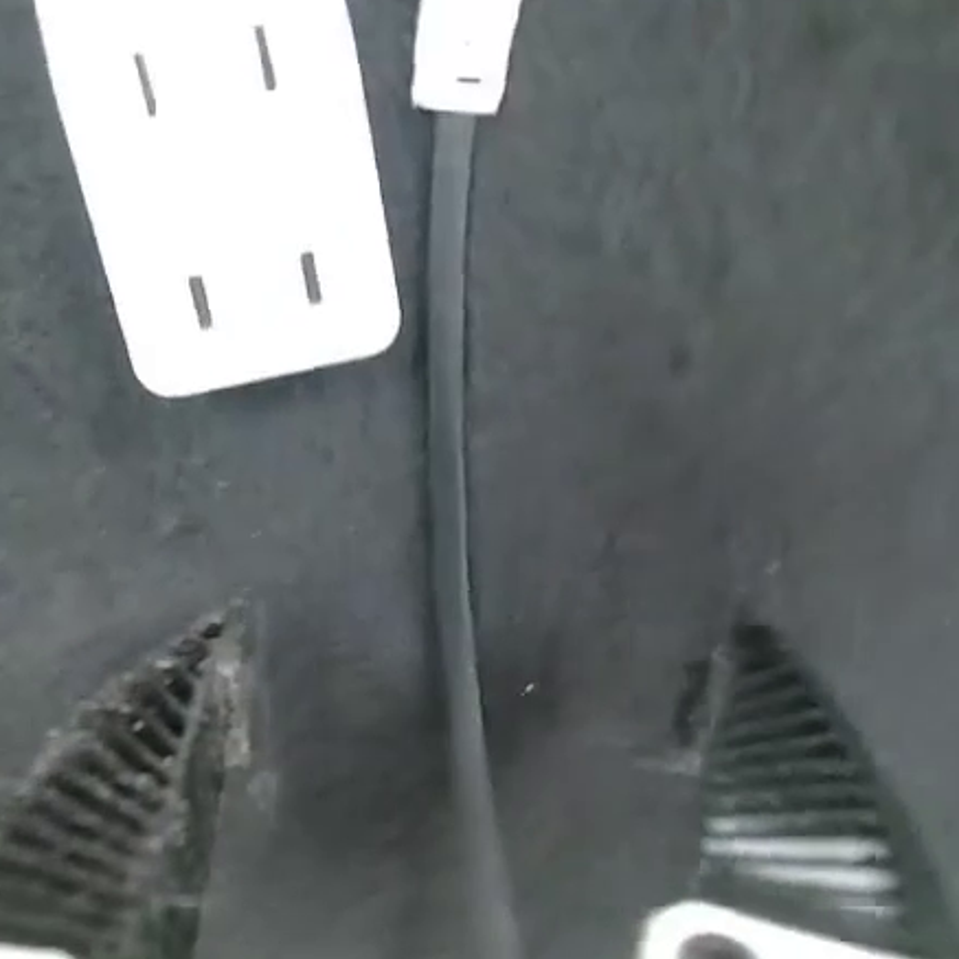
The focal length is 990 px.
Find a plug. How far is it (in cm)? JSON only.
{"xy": [470, 47], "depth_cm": 12.0}
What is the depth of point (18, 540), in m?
0.135
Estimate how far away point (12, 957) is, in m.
0.074
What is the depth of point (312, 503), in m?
0.139
